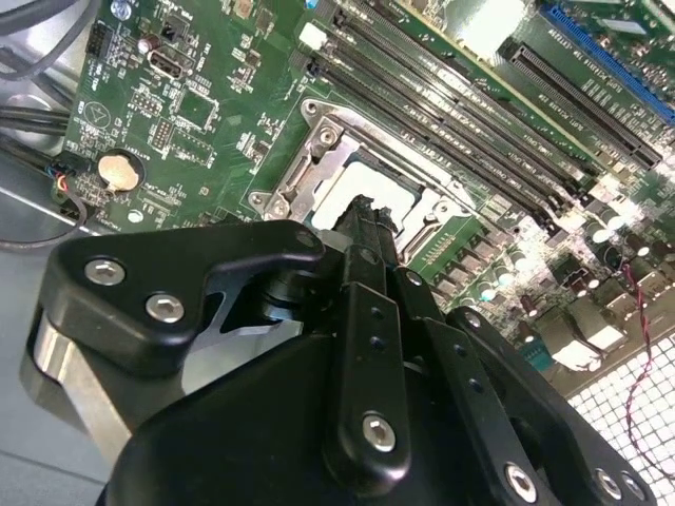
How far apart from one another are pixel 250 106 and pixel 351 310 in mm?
138

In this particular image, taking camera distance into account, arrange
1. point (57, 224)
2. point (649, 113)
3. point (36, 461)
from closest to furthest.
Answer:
point (36, 461) < point (649, 113) < point (57, 224)

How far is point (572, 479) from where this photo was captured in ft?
0.256

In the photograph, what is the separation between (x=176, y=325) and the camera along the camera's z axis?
68mm

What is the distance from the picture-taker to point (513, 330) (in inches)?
10.46

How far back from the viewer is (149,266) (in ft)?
0.250

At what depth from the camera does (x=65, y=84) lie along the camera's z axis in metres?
0.205

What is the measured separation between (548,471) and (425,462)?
33mm

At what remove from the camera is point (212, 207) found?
0.734 feet

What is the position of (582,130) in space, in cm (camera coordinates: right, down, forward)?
(11.5, -5.6, 19.2)

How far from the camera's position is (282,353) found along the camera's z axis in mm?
79

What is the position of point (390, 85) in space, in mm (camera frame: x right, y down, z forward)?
(24, -73, 183)

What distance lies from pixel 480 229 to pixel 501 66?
0.268 ft

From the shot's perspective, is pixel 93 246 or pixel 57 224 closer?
pixel 93 246

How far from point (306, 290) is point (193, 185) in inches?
5.25

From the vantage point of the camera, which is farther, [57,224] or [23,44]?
[57,224]

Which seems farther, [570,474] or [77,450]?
[77,450]

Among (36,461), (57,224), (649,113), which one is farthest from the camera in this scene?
(57,224)

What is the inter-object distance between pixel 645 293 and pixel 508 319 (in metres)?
0.073

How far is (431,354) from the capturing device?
9.1cm

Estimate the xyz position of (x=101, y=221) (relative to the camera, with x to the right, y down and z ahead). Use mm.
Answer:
(-130, -16, 232)

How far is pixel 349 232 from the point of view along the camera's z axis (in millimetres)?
145

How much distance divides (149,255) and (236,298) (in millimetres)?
28
